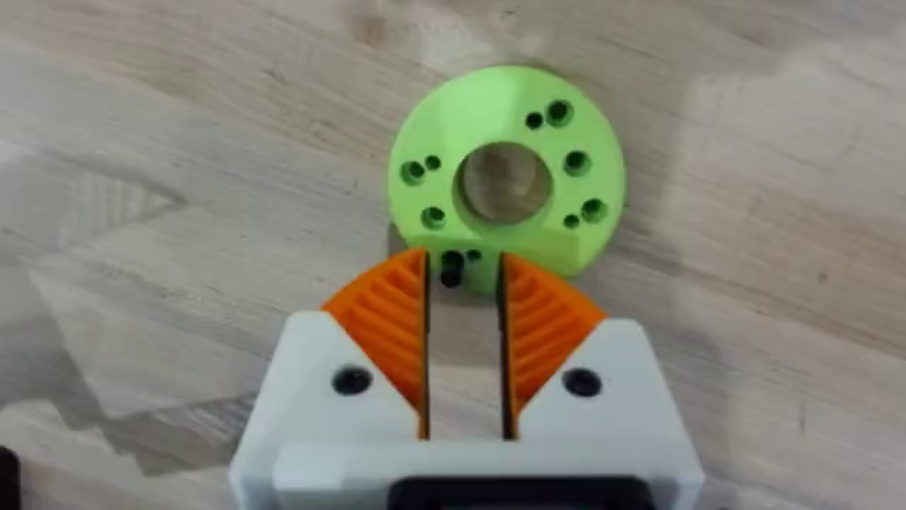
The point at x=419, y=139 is 19mm above the work surface.
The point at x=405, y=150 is 19mm above the work surface.
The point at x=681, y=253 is 0mm above the work surface.
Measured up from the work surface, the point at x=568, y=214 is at 20mm.
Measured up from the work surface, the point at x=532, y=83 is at 18mm.
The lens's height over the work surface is 210mm.
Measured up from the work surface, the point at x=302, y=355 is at 111mm.
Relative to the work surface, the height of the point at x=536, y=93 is 19mm.
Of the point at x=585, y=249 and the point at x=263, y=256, the point at x=263, y=256 is lower.
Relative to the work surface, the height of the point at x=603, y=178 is 20mm.
